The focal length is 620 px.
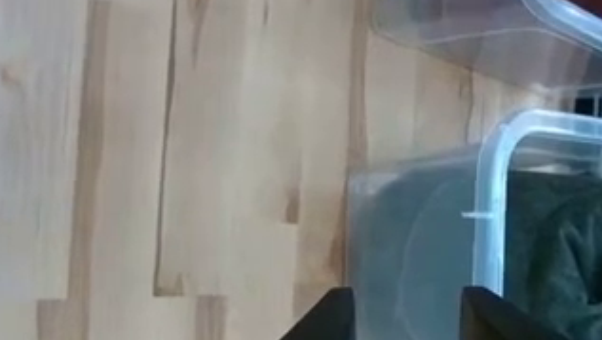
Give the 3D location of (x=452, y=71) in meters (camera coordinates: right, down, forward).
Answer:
(0.115, -0.074, 0.464)

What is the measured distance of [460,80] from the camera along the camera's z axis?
0.47 metres

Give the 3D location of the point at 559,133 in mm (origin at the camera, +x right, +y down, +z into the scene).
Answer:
(125, -18, 292)

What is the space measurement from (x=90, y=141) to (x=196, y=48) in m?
0.08

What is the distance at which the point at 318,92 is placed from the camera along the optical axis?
403mm

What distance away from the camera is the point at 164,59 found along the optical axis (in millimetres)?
354

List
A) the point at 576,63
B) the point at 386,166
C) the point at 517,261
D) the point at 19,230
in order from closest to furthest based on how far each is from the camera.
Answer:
the point at 19,230, the point at 517,261, the point at 576,63, the point at 386,166

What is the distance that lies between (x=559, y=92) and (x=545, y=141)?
0.745 feet

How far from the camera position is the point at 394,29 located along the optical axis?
1.411 feet

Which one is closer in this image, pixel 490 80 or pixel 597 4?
pixel 597 4

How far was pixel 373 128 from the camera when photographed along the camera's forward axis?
42.4 centimetres

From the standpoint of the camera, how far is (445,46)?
1.417 feet

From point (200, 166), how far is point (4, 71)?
0.11m

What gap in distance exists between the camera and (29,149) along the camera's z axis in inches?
12.54

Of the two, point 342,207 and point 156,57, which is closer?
point 156,57

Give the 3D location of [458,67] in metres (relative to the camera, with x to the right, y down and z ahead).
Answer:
(0.120, -0.077, 0.468)

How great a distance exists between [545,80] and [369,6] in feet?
0.51

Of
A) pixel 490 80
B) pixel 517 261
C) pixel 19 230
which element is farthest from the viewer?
pixel 490 80

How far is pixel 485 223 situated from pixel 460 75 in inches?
8.67

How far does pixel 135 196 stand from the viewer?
343 mm

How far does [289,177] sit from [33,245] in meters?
0.15

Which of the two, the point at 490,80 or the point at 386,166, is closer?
the point at 386,166

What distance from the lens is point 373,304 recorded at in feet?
1.32
